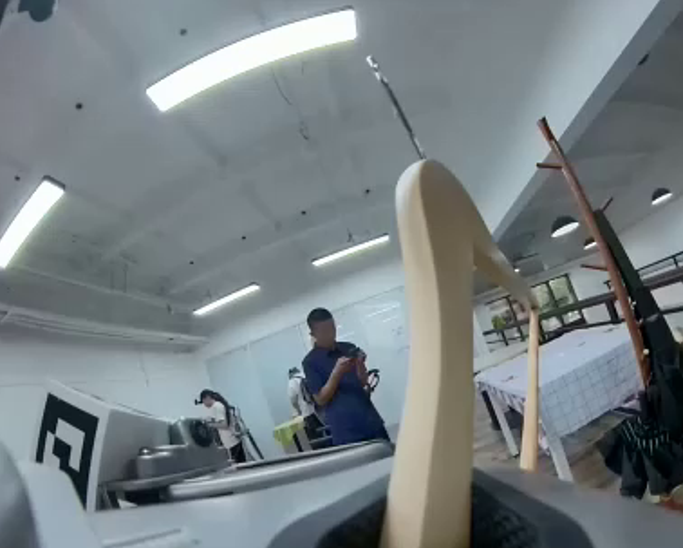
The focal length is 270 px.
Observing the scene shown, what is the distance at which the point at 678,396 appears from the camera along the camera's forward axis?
0.301 meters

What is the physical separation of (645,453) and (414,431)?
0.960m

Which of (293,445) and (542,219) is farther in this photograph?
(542,219)

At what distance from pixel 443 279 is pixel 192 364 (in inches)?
253.79

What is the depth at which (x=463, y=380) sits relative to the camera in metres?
0.075

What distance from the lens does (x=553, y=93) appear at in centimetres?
135.0

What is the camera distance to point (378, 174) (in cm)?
400.7

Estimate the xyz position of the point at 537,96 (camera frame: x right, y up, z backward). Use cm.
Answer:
(128.9, 139.3, -152.4)

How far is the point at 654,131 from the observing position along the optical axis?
218.7cm

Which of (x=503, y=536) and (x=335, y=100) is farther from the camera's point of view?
(x=335, y=100)

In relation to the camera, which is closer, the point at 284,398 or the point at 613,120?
the point at 613,120

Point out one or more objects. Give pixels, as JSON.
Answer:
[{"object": "hanger", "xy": [434, 337]}]

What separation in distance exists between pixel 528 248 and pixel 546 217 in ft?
3.512

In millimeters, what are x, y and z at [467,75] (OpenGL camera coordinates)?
(1104, 2118, -2373)

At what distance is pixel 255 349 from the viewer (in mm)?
5262

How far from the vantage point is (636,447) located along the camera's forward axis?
0.372m

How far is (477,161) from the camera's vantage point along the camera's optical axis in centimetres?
285.7

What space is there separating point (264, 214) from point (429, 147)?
252.9cm
